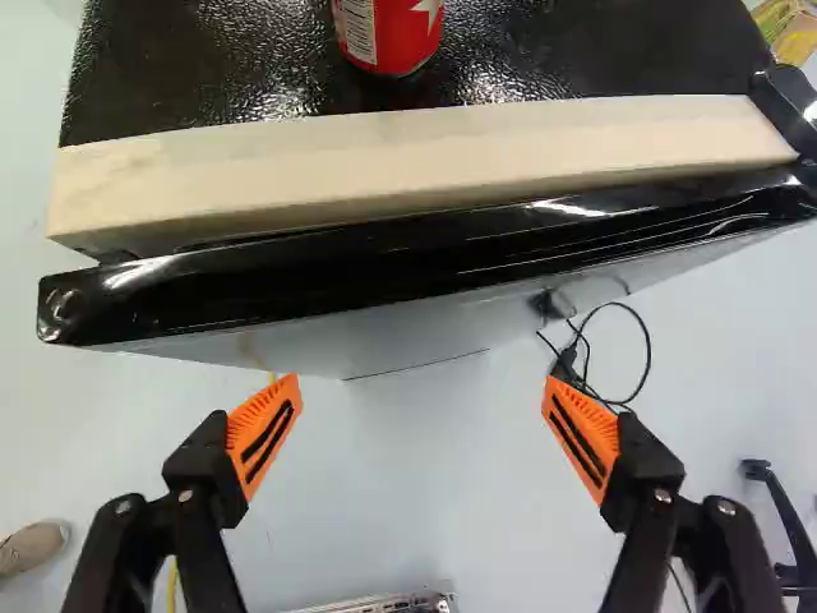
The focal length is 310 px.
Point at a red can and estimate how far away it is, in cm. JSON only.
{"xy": [389, 32], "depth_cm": 14.7}
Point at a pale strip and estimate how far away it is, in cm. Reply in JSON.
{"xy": [421, 161], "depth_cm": 16.1}
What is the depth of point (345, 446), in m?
0.858
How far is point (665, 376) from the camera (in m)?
1.008
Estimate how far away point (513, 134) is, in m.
0.170
